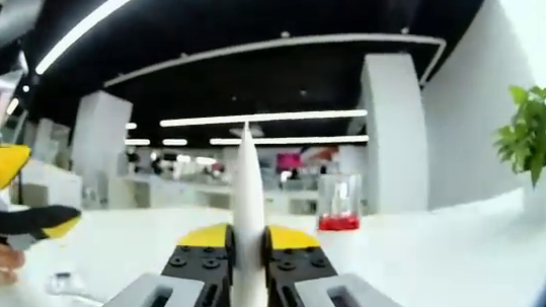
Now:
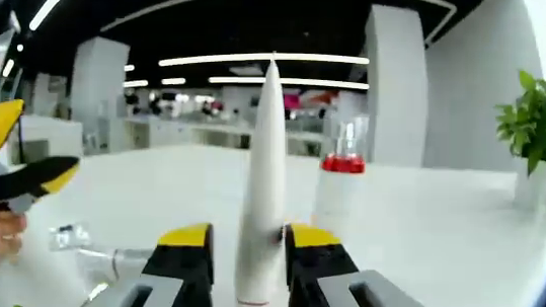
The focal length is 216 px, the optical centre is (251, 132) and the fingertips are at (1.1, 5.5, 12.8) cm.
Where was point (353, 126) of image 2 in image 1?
[346, 184]
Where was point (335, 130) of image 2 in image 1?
[330, 190]
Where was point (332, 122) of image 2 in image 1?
[326, 181]
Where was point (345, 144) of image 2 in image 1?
[339, 203]
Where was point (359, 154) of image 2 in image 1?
[354, 210]
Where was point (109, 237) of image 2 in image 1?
[107, 289]
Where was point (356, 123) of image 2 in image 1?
[349, 181]
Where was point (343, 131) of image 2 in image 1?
[337, 190]
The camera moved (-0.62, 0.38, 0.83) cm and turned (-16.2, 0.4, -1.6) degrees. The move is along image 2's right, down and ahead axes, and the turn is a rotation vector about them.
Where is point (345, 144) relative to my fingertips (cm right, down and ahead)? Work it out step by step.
Match in image 1: (339, 203)
Lens distortion: noticeable, but triangulation still works here
Without the rotation = (339, 203) rotated by (16.2, -0.4, 1.6) degrees = (332, 142)
Disparity in x = 332 - 345 = -13 px
Pixels from centre = 332 - 251 = 81 px
Depth = (focal length * move right - pixels from centre * move ahead) / disparity = (216 * (-0.62) - 81 * 0.83) / (-13) = (-133.92 - 67.23) / (-13) = -201.15 / (-13) = 15.5 cm
Right of the camera: about 7.3 cm
Down from the camera: about 1.0 cm
From the fingertips = (right, down, depth) - fingertips = (7.3, 1.0, 15.5) - (1.1, 5.5, 12.8) = (6.2, -4.5, 2.7) cm
Between the fingers? no
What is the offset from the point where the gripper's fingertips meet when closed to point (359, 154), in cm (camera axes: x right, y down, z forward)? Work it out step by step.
Match in image 1: (354, 210)
Lens distortion: too large to triangulate
Estimated depth: about 16.1 cm
Right of the camera: about 8.9 cm
Down from the camera: about 1.9 cm
From the fingertips = (right, down, depth) - fingertips = (8.9, 1.9, 16.1) - (1.1, 5.5, 12.8) = (7.8, -3.6, 3.3) cm
Between the fingers? no
